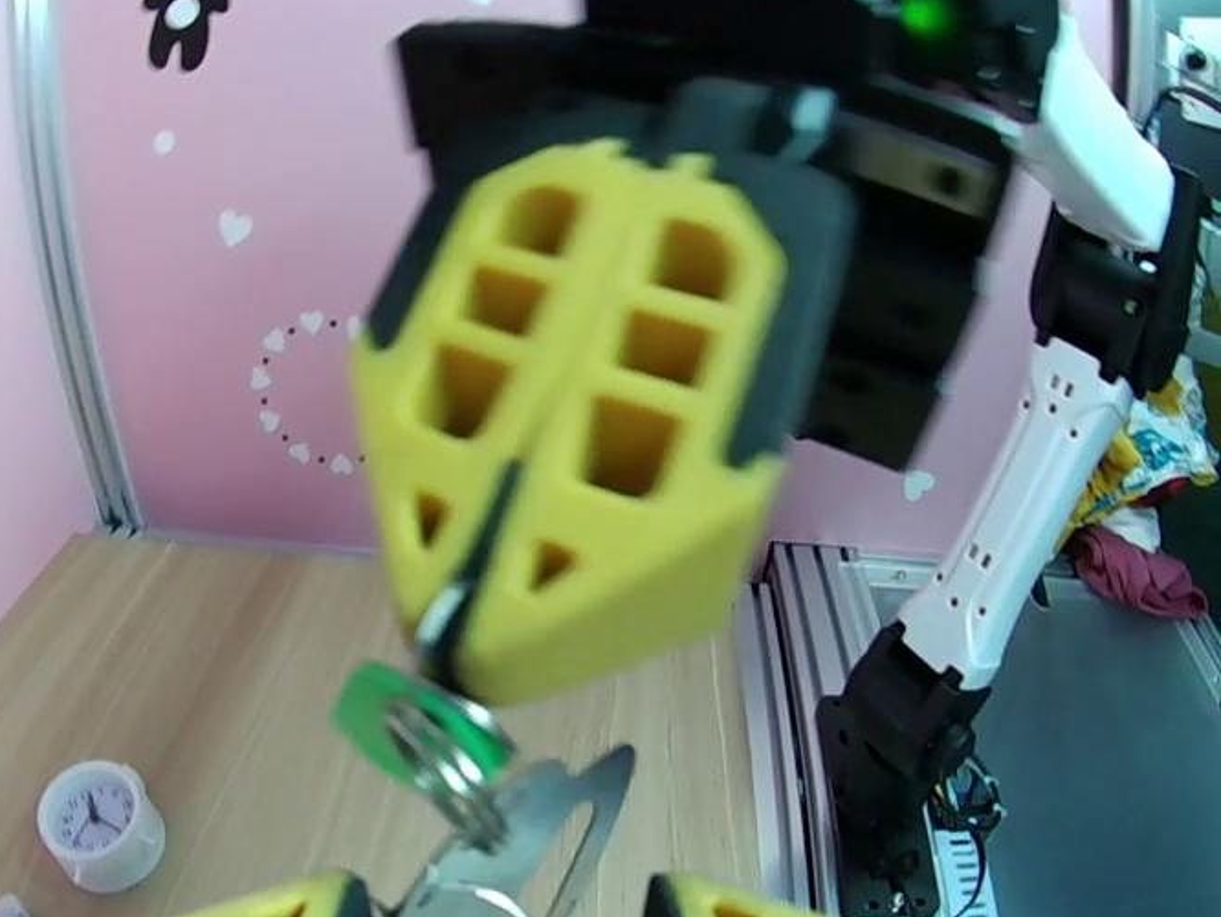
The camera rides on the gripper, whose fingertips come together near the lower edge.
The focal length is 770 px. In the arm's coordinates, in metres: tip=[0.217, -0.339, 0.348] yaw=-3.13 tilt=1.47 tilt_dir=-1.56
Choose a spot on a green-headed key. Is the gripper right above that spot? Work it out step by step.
Green-headed key: at (387, 716)
Spot straight below the gripper: (524, 902)
Gap right in the image ~ -0.014 m
Gap up in the image ~ 0.006 m
Image right, in the arm's axes = (cos(yaw), sin(yaw)) = (cos(-3.13), sin(-3.13)) = (-1.000, -0.012)
Image up, in the arm's axes = (-sin(yaw), cos(yaw)) = (0.012, -1.000)
Move = gap right * image right + gap up * image up = -0.014 * (-1.000, -0.012) + 0.006 * (0.012, -1.000) = (0.014, -0.006) m
New position = tip + move = (0.217, -0.339) + (0.014, -0.006) = (0.231, -0.345) m
Length of the move = sqrt(0.014**2 + (-0.006)**2) = 0.015 m
Lined up (within 0.02 m)? 0.015 < 0.02, so yes
